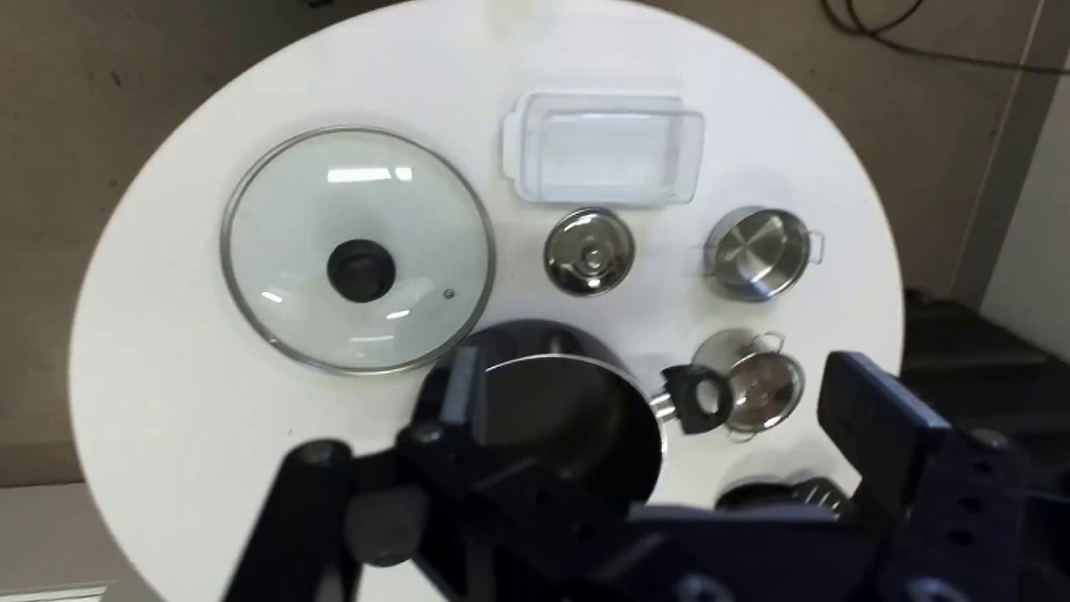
**Question:** Pulling a string tight with the black knob as the anchor and the pot handle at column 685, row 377 as the far end, which way does it stretch in the image, right or left? Answer in JSON.
**Answer:** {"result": "right"}

**Question:** After a left-right flip of the image, is the black knob to the left or right of the pot handle? Answer in JSON.
**Answer:** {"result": "right"}

